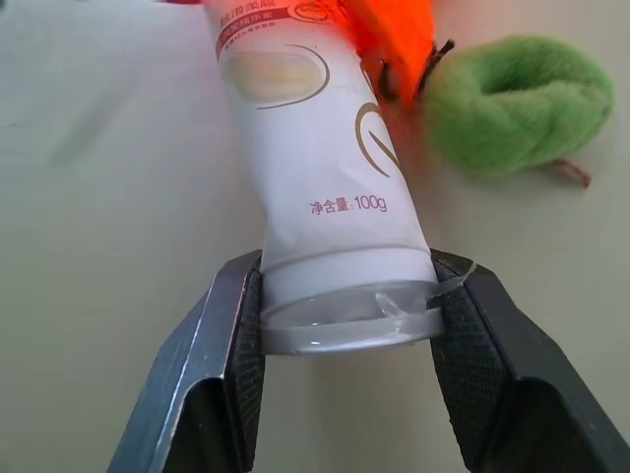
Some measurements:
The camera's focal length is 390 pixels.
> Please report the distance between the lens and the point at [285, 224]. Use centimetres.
Close to 8.1 cm.
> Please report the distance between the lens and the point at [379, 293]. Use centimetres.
Close to 7.3 cm.
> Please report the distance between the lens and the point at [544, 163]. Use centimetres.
Close to 13.2 cm.
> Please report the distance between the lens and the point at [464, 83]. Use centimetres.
Close to 12.8 cm.
